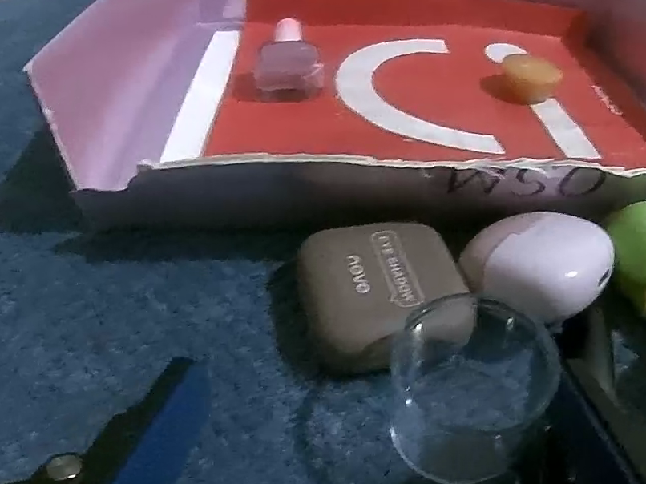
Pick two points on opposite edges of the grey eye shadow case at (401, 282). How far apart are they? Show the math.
Physical size ≈ 4.9 cm
Edges: (305, 315), (456, 265)
Size in pixels = √((456 - 305)² + (315 - 265)²) = 159 px
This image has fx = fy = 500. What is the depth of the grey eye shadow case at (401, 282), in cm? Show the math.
Distance = focal length × physical size / size in pixels = 500 × 4.9 / 159 = 15.4 cm
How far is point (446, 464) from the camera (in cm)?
10.5
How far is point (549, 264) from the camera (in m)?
0.140
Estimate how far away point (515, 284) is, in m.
0.139
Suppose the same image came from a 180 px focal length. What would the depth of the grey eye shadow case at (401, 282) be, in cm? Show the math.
Distance = focal length × physical size / size in pixels = 180 × 4.9 / 159 = 5.5 cm
